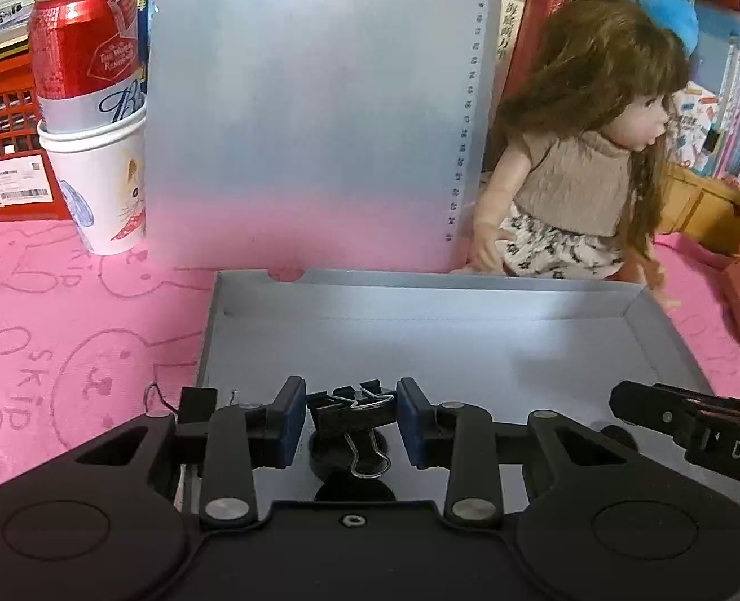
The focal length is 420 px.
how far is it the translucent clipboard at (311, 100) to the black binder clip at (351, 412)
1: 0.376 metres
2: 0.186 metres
2
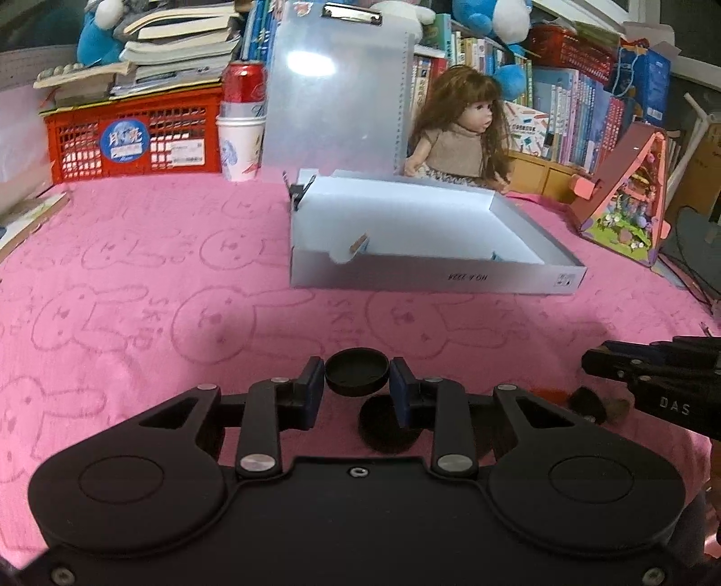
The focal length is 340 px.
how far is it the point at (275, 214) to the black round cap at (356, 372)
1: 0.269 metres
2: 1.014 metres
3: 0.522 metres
1
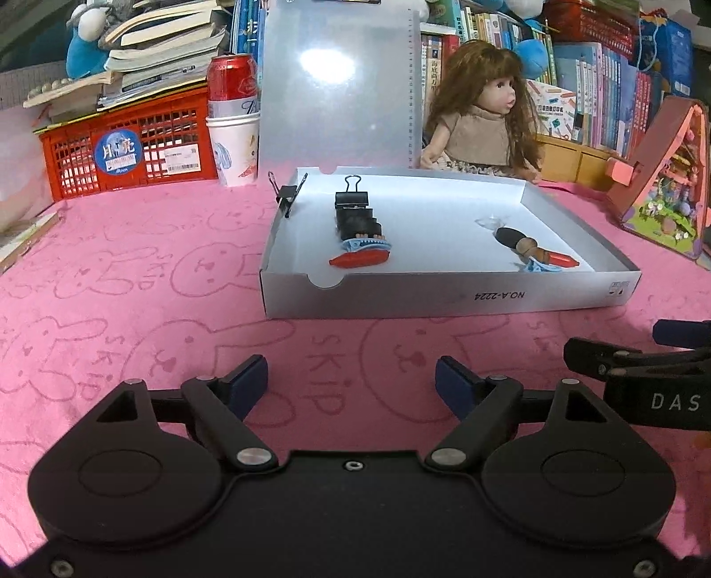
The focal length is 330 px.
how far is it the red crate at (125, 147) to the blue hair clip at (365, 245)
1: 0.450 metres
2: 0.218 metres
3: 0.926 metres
1
